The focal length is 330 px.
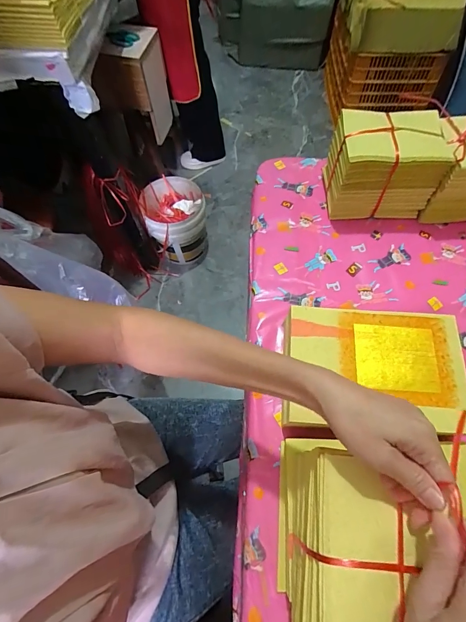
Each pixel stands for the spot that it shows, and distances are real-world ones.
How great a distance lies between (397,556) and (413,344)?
263 millimetres

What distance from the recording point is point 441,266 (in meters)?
0.549

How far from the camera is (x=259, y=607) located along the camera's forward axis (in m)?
0.364

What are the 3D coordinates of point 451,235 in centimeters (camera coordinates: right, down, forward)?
(39.7, -13.6, 57.2)

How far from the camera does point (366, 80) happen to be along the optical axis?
1.504 m

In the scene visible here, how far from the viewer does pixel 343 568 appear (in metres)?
0.251

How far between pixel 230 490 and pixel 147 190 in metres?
1.102

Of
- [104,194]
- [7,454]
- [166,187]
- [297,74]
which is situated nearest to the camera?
[7,454]

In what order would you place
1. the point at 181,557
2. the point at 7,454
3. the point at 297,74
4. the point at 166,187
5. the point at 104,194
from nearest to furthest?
the point at 7,454
the point at 181,557
the point at 104,194
the point at 166,187
the point at 297,74

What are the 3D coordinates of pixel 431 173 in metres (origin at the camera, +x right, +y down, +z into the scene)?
(0.315, -0.217, 0.505)

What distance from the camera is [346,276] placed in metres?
0.550

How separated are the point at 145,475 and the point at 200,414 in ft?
0.589

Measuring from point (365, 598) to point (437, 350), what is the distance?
30.4 centimetres

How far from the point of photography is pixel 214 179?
1.685 m

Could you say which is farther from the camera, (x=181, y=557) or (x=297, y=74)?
(x=297, y=74)

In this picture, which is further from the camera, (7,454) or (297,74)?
(297,74)

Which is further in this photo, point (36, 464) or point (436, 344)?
point (436, 344)

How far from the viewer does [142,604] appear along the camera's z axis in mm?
419

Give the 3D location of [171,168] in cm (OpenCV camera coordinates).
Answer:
(-29.5, -70.1, 167.2)

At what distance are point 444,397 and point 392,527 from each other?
0.210 m

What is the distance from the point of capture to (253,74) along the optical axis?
1.993m

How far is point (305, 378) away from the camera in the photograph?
27.7 cm

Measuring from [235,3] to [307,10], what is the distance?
0.381m
